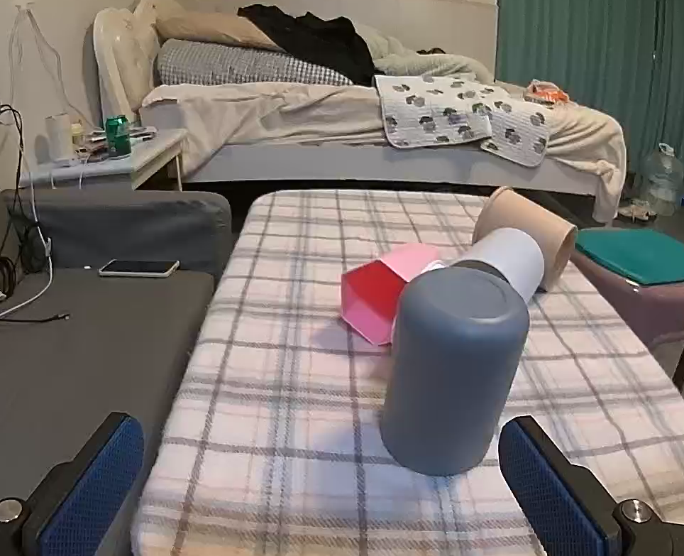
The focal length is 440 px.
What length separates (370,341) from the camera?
335 millimetres

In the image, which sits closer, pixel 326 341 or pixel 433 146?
pixel 326 341

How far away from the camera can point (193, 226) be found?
2.742 ft

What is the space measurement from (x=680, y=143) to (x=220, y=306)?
389.5 cm

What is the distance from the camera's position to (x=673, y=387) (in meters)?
0.281

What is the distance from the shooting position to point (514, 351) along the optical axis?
7.75 inches

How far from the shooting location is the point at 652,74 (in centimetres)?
274.0

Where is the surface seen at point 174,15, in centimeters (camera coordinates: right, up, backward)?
(-73.9, 119.7, -161.7)

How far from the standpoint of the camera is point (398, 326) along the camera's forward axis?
0.212 meters

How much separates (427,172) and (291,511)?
4.882 feet

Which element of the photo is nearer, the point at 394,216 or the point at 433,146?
the point at 394,216

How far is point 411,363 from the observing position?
0.679 ft

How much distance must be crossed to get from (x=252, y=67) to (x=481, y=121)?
89.2 centimetres

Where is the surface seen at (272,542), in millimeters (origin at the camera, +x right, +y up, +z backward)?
(-33, -131, -186)

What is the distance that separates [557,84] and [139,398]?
3437mm

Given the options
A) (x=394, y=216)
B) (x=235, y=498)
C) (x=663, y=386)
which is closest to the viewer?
(x=235, y=498)

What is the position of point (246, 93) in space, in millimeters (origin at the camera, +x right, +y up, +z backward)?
(-341, 677, -1471)

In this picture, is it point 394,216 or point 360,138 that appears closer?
point 394,216

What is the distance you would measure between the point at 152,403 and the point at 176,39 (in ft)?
5.484

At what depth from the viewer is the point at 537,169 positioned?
1.566 meters

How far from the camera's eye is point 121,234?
830mm

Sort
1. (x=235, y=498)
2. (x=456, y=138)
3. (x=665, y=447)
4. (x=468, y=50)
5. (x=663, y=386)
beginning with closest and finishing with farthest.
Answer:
(x=235, y=498) < (x=665, y=447) < (x=663, y=386) < (x=456, y=138) < (x=468, y=50)

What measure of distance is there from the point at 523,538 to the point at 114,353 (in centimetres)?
61.4
